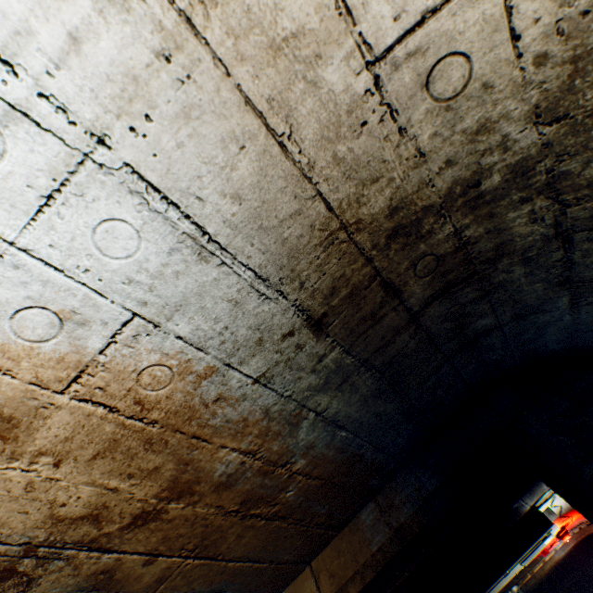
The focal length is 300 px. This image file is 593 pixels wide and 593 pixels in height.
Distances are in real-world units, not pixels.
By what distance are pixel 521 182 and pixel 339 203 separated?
0.64 m

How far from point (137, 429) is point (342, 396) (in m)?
0.90

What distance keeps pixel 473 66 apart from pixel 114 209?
3.40 feet

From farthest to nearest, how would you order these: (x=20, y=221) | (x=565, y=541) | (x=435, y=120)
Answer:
(x=565, y=541) → (x=435, y=120) → (x=20, y=221)

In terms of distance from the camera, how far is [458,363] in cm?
174

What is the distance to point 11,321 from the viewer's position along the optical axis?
0.79 meters

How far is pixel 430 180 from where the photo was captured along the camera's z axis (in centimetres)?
103

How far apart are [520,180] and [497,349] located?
43.3 inches

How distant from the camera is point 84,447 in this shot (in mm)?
1026

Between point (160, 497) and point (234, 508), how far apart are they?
41 centimetres

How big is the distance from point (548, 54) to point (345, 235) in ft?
2.28

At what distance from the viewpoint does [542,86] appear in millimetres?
815

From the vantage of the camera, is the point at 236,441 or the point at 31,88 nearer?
the point at 31,88

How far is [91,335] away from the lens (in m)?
0.89

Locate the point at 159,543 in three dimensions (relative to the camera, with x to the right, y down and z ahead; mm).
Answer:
(-634, 1145, 1375)

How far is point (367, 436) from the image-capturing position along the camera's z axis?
1.71 m

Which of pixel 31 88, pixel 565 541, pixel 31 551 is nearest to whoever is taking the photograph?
pixel 31 88

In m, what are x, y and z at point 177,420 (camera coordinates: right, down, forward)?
(-0.46, 0.47, 1.13)

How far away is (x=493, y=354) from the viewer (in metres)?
1.78

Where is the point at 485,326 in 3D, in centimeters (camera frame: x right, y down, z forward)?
(102, 16, 159)

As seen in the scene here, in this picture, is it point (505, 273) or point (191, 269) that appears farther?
point (505, 273)

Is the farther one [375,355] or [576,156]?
[375,355]

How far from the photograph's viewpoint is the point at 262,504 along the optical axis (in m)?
1.57
